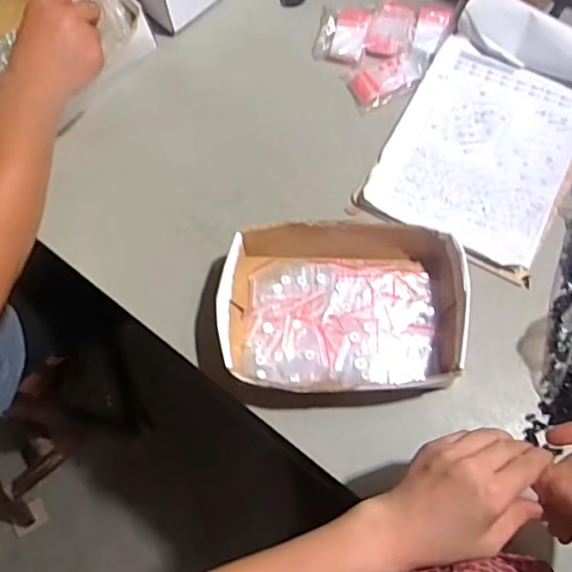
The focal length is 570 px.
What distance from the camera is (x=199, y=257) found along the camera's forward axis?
0.69m

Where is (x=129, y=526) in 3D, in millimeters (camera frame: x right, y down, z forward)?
(-350, 541, 1299)

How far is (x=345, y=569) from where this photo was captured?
0.42 meters

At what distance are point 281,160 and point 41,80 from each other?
277mm

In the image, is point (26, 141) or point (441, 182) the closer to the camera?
point (26, 141)

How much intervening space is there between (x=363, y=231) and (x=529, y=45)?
36.4cm

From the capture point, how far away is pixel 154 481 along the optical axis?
53.93 inches

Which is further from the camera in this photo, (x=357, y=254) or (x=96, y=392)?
(x=96, y=392)

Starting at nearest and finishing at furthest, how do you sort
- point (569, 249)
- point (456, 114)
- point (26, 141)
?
point (26, 141) < point (569, 249) < point (456, 114)

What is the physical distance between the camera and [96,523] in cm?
130.9

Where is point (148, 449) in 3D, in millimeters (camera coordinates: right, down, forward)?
(-328, 392, 1382)

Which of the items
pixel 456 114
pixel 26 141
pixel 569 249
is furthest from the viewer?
pixel 456 114

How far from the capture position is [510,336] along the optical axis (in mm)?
611

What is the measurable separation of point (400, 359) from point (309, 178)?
0.25 m

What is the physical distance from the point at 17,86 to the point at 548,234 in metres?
0.60

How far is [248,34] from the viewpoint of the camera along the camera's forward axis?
30.83 inches

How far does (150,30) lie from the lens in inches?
29.61

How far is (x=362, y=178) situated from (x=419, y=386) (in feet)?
0.88

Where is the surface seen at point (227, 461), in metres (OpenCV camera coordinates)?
(-0.137, 0.417, 1.361)

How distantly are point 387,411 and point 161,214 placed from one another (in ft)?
1.15

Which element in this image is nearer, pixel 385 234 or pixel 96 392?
pixel 385 234

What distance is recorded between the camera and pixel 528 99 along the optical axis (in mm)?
716

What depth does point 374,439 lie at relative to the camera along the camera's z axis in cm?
58.5
